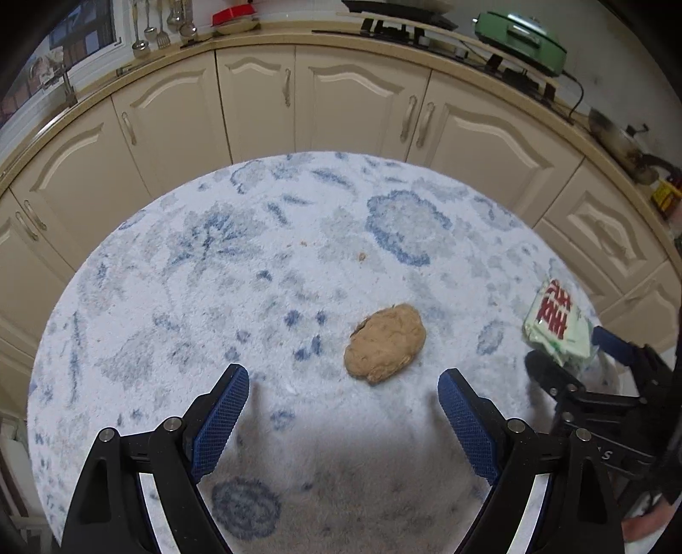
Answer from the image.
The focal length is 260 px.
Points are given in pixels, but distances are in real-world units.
How distant is the point at (281, 183) from the point at (527, 376)? No need to be exact. approximately 244mm
Please tell me the depth of the point at (390, 443) as seen from the camera. No need to be exact. approximately 124mm
What's the camera's distance to the point at (349, 340)? No need to be exact. approximately 150mm
What distance separates the point at (281, 183) from the camera? No need to be exact. approximately 208mm
For this image, is the camera closer to the point at (527, 376) or not, when compared with the point at (400, 167)? yes
What is the depth value of the point at (129, 223)? No need to be exact. approximately 178mm
Please report the distance between the lens and the point at (145, 284). No need to be exact. approximately 153mm
